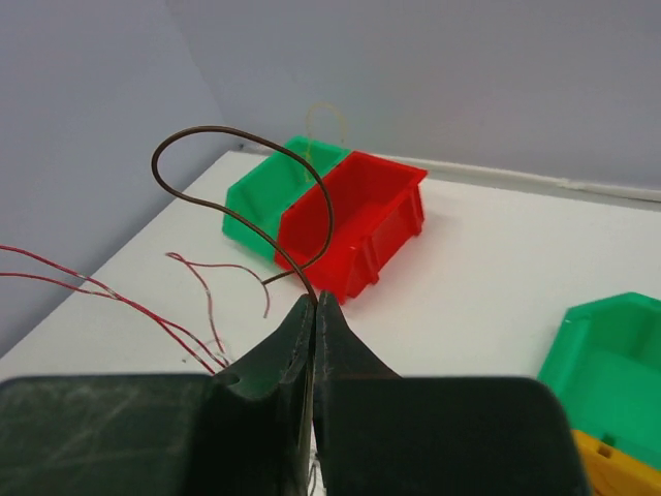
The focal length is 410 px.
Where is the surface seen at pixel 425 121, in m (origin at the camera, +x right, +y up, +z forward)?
(0.131, 0.183, 0.576)

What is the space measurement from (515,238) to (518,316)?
0.357 feet

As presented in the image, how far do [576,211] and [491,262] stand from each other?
0.125m

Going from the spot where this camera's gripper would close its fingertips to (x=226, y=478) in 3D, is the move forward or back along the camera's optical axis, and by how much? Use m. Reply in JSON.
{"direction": "back", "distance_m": 0.110}

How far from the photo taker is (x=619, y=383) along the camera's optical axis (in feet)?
1.081

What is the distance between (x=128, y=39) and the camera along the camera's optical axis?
25.34 inches

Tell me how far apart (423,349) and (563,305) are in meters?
0.142

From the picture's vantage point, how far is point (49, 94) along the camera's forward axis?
0.575 metres

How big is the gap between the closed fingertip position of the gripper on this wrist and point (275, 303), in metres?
0.362

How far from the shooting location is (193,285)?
22.28 inches

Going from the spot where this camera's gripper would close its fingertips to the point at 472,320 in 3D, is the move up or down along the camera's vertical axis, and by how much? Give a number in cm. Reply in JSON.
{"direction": "down", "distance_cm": 5.1}

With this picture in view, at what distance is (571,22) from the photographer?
15.67 inches

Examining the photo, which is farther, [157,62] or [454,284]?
[157,62]

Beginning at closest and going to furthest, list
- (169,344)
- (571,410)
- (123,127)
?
(571,410) < (169,344) < (123,127)

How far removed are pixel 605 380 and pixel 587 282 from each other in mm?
108

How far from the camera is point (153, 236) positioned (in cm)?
68.2

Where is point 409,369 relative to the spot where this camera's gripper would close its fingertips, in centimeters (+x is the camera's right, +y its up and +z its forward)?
(8.0, -9.6, 24.6)

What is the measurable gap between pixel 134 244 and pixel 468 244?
0.530 metres

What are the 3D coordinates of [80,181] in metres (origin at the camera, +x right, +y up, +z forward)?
(-0.396, 0.109, 0.634)

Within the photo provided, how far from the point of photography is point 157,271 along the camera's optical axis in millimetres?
611

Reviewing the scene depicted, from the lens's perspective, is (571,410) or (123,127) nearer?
(571,410)

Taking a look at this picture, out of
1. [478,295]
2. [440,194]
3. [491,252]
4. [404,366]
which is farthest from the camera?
[440,194]

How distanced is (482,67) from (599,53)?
0.118 meters

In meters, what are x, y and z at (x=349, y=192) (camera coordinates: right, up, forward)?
(0.023, 0.078, 0.552)

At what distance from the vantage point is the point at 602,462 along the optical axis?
24.2cm

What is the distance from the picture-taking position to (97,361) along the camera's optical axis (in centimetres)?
51.8
